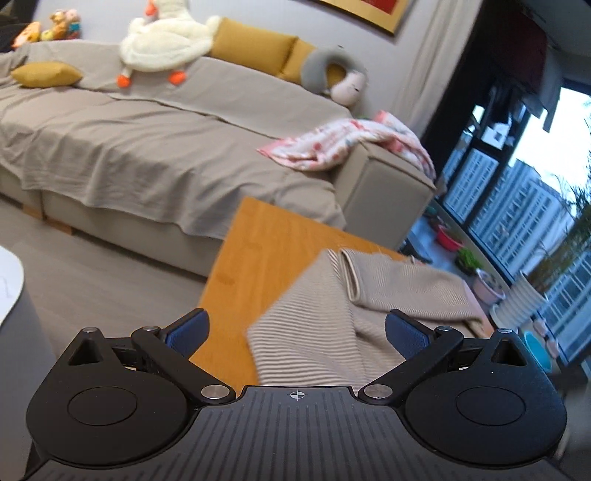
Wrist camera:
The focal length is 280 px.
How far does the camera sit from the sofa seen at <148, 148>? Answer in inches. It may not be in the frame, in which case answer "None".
around 26.9 inches
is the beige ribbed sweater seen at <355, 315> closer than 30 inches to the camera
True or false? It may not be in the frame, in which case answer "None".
true
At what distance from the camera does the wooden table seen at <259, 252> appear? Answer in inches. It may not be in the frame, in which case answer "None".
around 14.4 inches
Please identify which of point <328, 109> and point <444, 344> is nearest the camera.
point <444, 344>
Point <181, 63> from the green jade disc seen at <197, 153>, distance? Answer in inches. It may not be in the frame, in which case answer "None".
None
